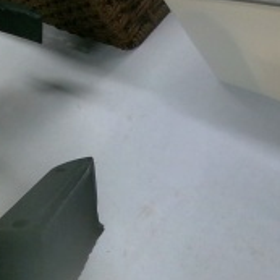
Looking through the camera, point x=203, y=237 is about 17.0 cm away.
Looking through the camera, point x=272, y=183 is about 16.6 cm away.
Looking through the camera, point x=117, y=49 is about 32.0 cm away.
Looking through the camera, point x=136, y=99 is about 26.4 cm away.
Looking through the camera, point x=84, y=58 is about 34.2 cm away.
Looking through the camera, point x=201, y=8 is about 16.4 cm away.
